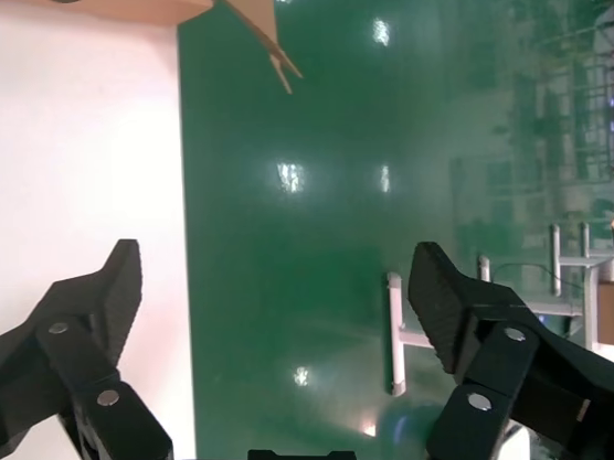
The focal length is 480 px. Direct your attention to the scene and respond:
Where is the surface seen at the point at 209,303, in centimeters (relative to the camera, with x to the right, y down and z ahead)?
(-21.8, 16.4, 105.2)

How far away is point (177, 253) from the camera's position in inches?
11.83

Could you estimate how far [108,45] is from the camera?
0.270 m

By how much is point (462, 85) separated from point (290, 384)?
1391mm

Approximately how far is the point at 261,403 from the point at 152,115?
100.3cm

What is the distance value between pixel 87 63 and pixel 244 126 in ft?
2.898

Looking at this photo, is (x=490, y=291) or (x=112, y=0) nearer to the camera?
(x=490, y=291)

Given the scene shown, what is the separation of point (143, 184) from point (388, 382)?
142.1cm

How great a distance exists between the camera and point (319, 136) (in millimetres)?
1342

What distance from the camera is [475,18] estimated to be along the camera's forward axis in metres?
2.083

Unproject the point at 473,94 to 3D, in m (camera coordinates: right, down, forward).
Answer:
(0.672, -0.557, 2.063)

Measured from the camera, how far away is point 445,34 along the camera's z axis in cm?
190.1

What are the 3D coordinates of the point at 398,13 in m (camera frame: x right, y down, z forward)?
(0.301, -0.730, 1.667)

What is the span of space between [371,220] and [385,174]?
168mm

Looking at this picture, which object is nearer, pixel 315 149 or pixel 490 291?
pixel 490 291

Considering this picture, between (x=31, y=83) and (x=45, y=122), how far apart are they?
0.021 meters

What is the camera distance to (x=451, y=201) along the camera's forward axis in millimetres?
1898

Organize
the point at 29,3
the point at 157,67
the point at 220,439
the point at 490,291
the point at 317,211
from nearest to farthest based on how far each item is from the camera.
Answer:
the point at 490,291 → the point at 29,3 → the point at 157,67 → the point at 220,439 → the point at 317,211

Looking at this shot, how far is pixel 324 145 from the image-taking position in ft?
4.453

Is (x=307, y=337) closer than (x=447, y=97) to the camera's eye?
Yes

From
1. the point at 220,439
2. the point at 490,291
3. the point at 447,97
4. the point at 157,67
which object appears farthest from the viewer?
the point at 447,97

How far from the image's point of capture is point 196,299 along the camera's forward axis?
1028mm

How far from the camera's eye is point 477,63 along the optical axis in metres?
2.092
